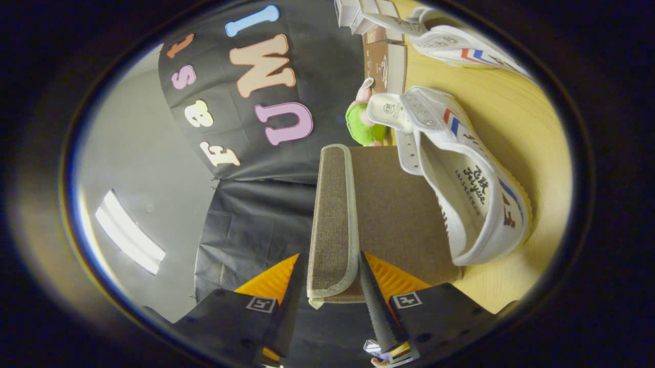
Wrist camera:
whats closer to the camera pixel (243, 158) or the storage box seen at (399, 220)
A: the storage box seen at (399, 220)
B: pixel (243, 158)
A

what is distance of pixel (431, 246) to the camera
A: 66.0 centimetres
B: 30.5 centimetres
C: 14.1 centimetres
C

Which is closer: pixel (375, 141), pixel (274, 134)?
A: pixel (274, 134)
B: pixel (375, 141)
B

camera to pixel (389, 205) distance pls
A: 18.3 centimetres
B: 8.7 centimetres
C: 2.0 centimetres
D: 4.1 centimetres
A

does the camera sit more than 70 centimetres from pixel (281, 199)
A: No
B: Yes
B

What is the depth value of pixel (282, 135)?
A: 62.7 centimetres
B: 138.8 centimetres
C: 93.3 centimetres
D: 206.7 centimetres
C

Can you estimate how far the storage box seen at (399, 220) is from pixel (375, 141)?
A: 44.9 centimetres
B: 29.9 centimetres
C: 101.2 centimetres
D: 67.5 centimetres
B

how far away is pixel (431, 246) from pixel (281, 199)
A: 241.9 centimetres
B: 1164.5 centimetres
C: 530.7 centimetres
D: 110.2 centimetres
D

